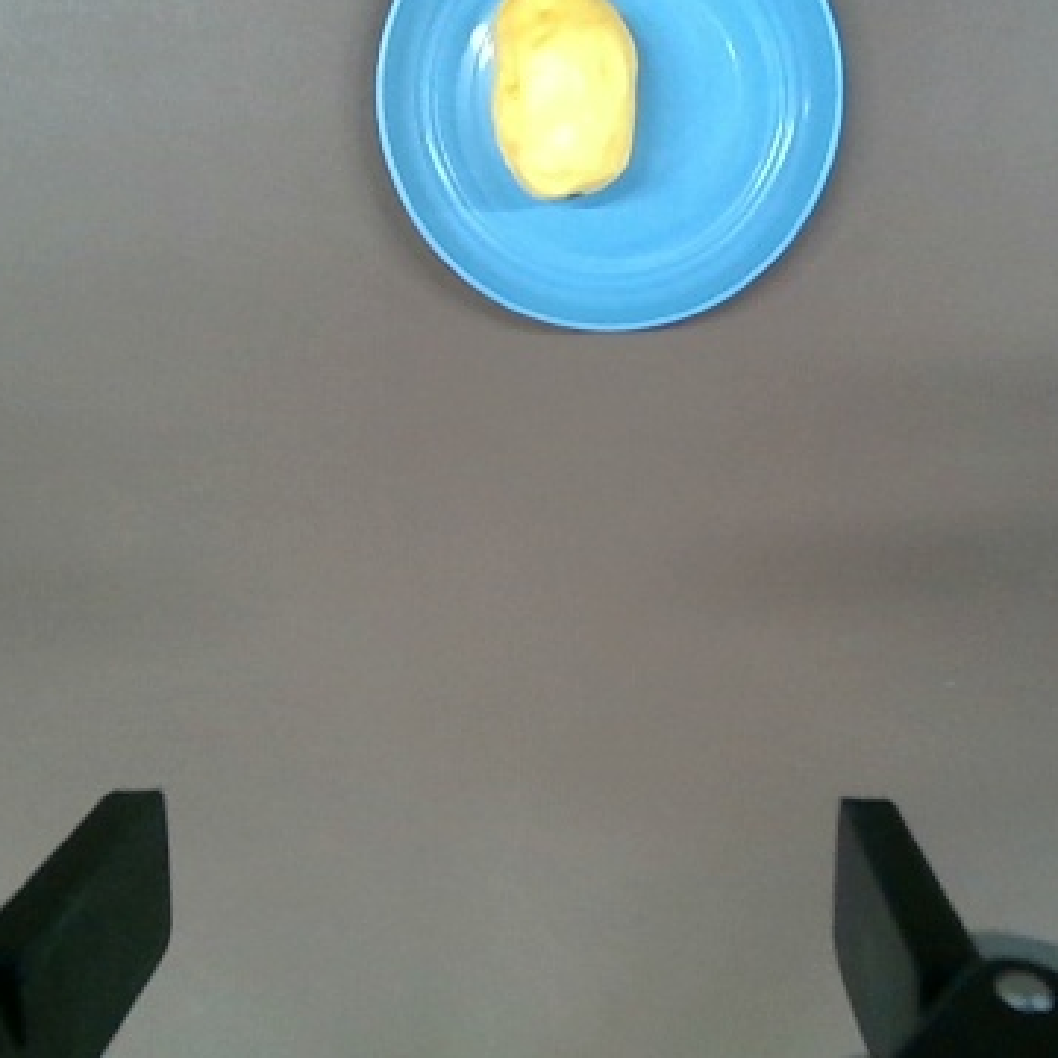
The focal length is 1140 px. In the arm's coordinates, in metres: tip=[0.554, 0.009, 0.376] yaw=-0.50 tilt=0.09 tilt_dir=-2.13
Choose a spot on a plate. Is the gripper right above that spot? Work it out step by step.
Plate: at (742, 198)
Going straight down, the gripper lands at: (559, 372)
Gap right in the picture ≈ 0.084 m
Gap up in the picture ≈ 0.080 m
Picture right, in the arm's axes = (cos(yaw), sin(yaw)) = (cos(-0.50), sin(-0.50)) = (0.878, -0.479)
Picture up, in the arm's axes = (-sin(yaw), cos(yaw)) = (0.479, 0.878)
Move = gap right * picture right + gap up * picture up = 0.084 * (0.878, -0.479) + 0.080 * (0.479, 0.878) = (0.112, 0.030) m
Goal = tip + move = (0.554, 0.009) + (0.112, 0.030) = (0.666, 0.039) m
Distance to move = sqrt(0.112^2 + 0.030^2) = 0.116 m
Lined up (within 0.02 m)? 0.116 >= 0.02, so no
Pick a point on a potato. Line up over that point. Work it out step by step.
Potato: at (565, 86)
Going straight down, the gripper lands at: (559, 372)
Gap right in the picture ≈ 0.006 m
Gap up in the picture ≈ 0.126 m
Picture right, in the arm's axes = (cos(yaw), sin(yaw)) = (cos(-0.50), sin(-0.50)) = (0.878, -0.479)
Picture up, in the arm's axes = (-sin(yaw), cos(yaw)) = (0.479, 0.878)
Move = gap right * picture right + gap up * picture up = 0.006 * (0.878, -0.479) + 0.126 * (0.479, 0.878) = (0.066, 0.108) m
Goal = tip + move = (0.554, 0.009) + (0.066, 0.108) = (0.620, 0.117) m
Distance to move = sqrt(0.066^2 + 0.108^2) = 0.127 m
Lined up to begin with (within 0.02 m)? 0.127 >= 0.02, so no
